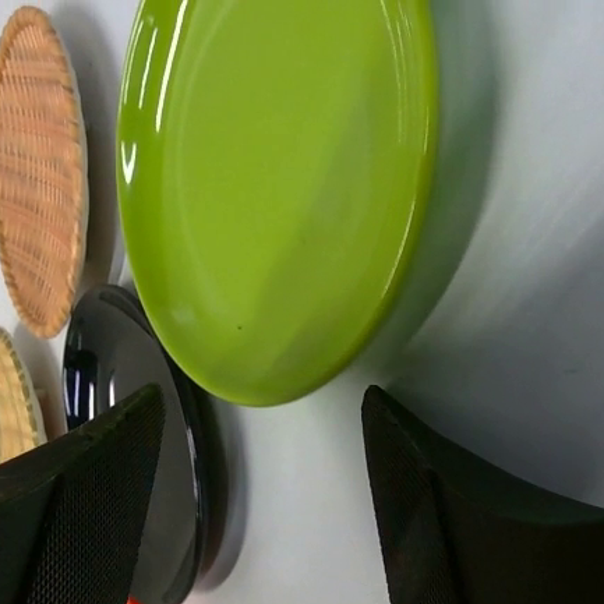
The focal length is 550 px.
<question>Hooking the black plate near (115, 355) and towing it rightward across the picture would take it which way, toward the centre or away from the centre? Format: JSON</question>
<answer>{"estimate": "toward the centre"}</answer>
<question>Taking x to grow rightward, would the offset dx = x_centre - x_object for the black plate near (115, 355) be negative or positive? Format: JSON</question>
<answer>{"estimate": "positive"}</answer>
